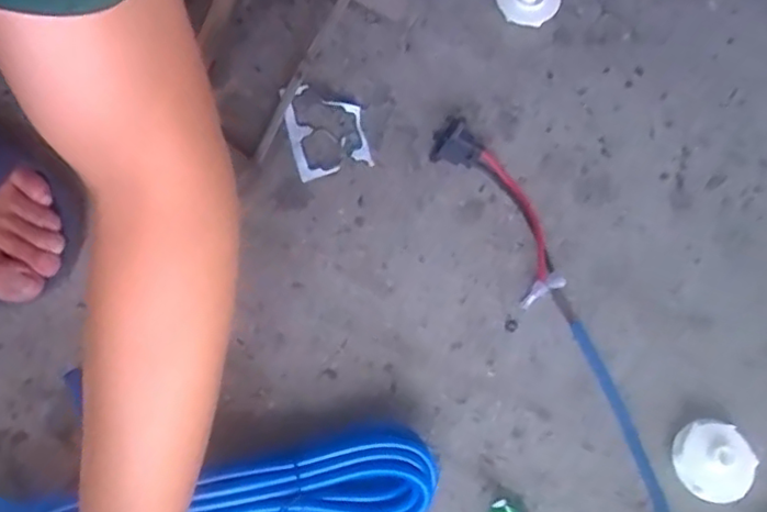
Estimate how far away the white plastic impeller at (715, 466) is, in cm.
46.8
